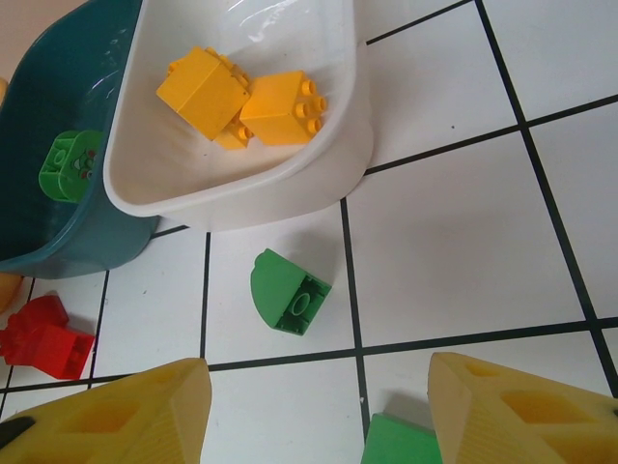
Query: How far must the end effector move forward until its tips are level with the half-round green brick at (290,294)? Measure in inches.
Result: about 3.3 inches
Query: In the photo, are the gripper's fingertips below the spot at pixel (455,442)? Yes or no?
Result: no
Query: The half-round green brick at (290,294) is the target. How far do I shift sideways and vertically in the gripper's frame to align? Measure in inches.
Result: left by 0.4 inches; down by 1.3 inches
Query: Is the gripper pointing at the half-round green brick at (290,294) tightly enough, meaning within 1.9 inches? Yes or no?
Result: yes
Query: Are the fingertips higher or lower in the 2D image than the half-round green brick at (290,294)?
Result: lower
